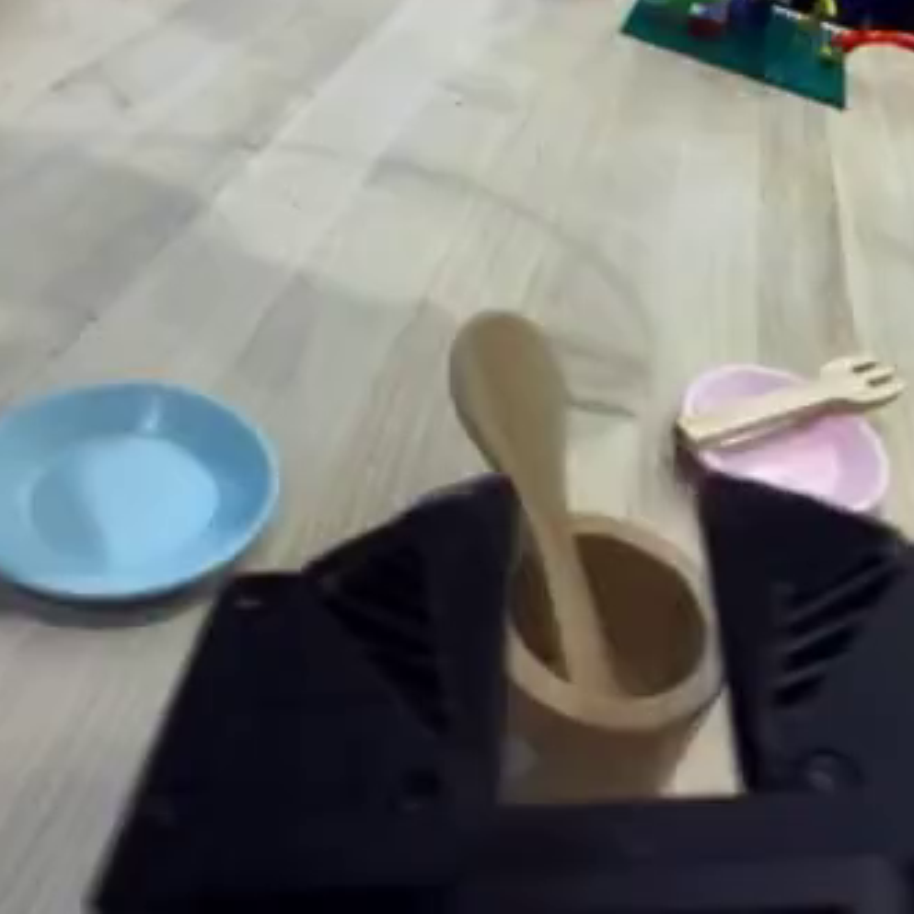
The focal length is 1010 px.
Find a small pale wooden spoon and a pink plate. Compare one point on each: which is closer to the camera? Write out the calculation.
Small pale wooden spoon: pixel (506, 376), depth ≈ 23.2 cm
Pink plate: pixel (818, 459), depth ≈ 36.8 cm
Comparison: 23.2 < 36.8
Closer: small pale wooden spoon
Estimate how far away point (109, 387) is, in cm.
29.1
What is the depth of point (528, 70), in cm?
58.2
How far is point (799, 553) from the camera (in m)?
0.149
